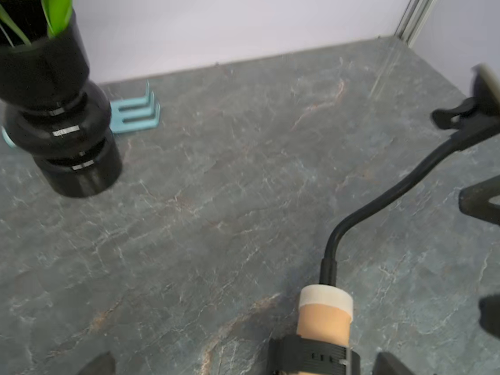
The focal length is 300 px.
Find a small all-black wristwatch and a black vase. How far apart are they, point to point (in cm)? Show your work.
Small all-black wristwatch: at (296, 354), depth: about 21.4 cm
Black vase: at (35, 76), depth: about 26.3 cm
Difference across the image: about 30.4 cm
Depth difference = 26.3 - 21.4 = 4.9 cm
Distance = sqrt(difference across the image^2 + depth difference^2) = sqrt(30.4^2 + 4.9^2) = 30.8 cm
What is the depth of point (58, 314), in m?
0.296
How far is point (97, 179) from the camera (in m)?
0.359
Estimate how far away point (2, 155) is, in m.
0.399
